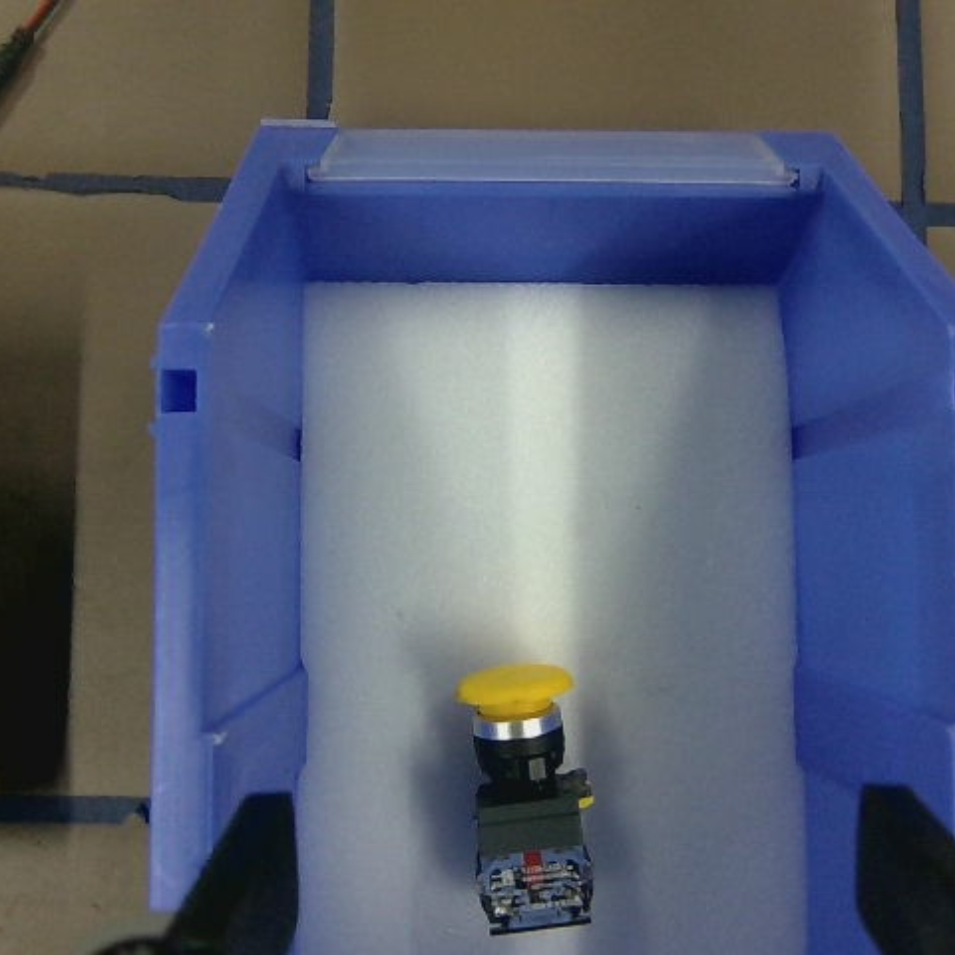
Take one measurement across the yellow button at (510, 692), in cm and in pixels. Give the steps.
Physical size ≈ 3.3 cm
Edge pixels: (458, 692), (560, 692)
Size in the image = 560 − 458 = 102 px
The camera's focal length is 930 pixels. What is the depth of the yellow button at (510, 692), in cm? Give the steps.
Distance = focal length × physical size / size in the image = 930 × 3.3 / 102 = 30.1 cm
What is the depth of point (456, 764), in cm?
32.2
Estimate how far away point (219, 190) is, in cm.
36.5
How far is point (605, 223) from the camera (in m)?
0.31
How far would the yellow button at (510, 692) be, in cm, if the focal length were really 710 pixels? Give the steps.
Distance = focal length × physical size / size in the image = 710 × 3.3 / 102 = 23.0 cm
